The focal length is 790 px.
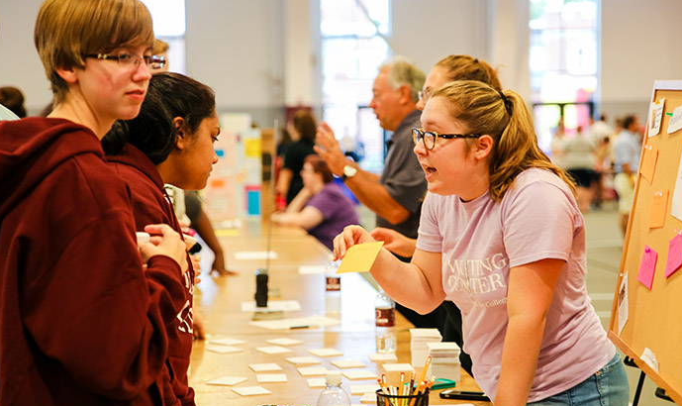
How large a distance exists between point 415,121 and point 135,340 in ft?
9.12

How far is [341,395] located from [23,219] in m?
0.88

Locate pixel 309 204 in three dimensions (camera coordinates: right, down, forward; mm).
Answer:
(-237, 12, 5915)

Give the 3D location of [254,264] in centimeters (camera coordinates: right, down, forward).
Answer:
(-53, 38, 484)

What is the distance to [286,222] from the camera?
561cm

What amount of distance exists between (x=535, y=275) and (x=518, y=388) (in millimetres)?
253

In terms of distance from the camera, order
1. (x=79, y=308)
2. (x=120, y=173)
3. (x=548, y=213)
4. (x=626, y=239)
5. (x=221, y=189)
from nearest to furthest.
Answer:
(x=79, y=308)
(x=120, y=173)
(x=548, y=213)
(x=626, y=239)
(x=221, y=189)

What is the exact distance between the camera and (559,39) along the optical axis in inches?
737

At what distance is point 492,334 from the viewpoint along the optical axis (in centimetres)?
193

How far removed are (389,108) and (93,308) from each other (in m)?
3.02

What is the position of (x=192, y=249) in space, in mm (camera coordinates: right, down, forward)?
(-419, 130, 2234)

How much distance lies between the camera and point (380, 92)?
13.2 feet

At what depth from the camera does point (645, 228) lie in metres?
2.04

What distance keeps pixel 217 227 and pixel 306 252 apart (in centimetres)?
186

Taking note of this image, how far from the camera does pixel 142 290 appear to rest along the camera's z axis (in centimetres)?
116

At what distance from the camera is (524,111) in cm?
196

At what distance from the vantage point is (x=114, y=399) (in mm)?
1194

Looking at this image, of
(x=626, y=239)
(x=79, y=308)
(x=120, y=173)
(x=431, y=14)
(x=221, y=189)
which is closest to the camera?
(x=79, y=308)

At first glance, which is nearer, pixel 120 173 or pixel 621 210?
pixel 120 173

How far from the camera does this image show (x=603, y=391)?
74.7 inches

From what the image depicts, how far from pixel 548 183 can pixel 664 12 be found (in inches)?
744

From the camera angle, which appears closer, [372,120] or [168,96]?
[168,96]
